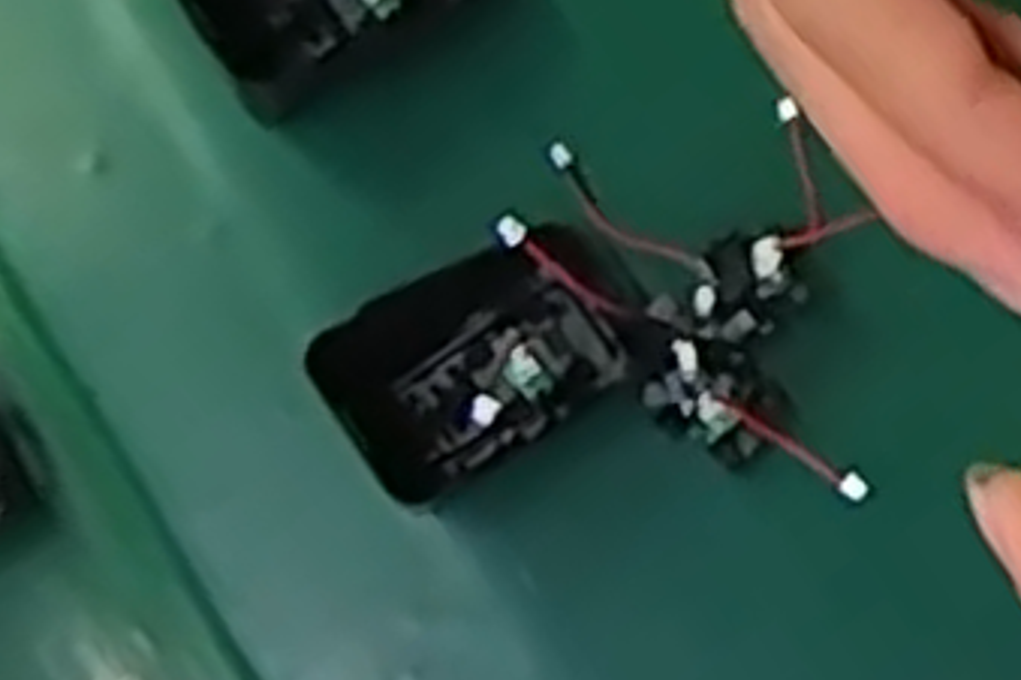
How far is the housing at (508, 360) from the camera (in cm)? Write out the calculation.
Opposite edges: (344, 429), (624, 265)
Physical span: about 7.3 cm
Apparent span = sqrt((624 - 344)^2 + (429 - 265)^2) = 324 px
Focal length: about 1990 px
Distance from the camera = focal length * physical span / apparent span = 1990 * 7.3 / 324 = 44.8 cm
